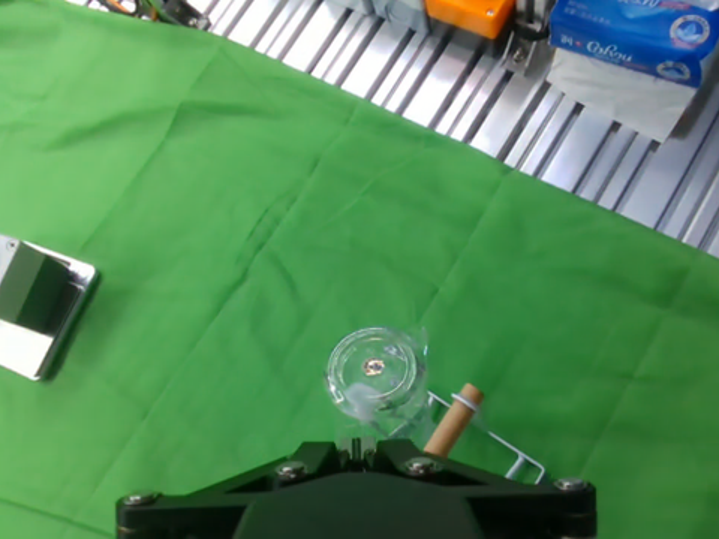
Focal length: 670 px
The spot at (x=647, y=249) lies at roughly 23.2 inches from the camera.
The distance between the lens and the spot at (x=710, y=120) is 24.6 inches.
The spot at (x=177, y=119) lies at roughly 29.7 inches from the camera.
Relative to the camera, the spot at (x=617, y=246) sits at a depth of 23.5 inches.
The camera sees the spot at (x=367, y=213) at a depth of 26.4 inches.
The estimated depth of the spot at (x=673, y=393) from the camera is 21.9 inches.
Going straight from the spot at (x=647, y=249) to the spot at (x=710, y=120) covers 5.7 inches.
